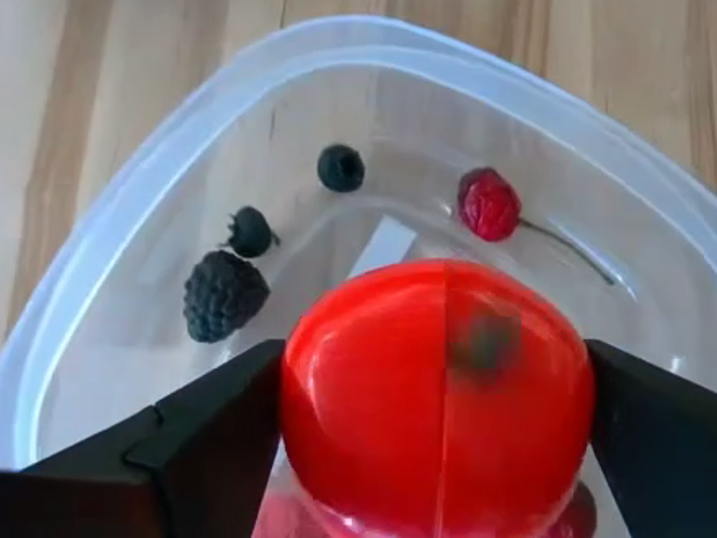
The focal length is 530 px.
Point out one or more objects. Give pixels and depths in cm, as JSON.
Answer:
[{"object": "red tomato", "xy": [437, 405], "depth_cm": 8.1}, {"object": "stem", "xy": [569, 245], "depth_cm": 17.1}, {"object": "blackberry", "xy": [217, 292], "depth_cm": 15.6}]

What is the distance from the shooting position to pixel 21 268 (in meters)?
0.18

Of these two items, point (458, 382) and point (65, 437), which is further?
point (65, 437)

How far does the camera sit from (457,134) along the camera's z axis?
7.14 inches

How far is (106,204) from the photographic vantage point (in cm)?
18.6

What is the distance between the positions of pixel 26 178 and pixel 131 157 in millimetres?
37

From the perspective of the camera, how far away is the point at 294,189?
7.16 inches

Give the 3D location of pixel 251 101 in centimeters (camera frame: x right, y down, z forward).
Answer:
(-3.7, -5.9, 19.0)

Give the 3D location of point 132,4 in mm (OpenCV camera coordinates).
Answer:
(-83, -98, 201)

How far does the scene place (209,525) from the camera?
0.07 m

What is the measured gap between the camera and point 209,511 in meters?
0.07

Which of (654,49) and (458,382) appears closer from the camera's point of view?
(458,382)

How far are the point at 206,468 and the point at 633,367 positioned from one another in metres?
0.07

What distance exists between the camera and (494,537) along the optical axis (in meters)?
0.08

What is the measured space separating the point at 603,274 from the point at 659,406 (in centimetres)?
10.1

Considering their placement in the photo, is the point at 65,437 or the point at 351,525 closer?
the point at 351,525

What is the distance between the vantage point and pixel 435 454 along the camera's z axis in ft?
0.26

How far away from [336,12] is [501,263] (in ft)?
0.36
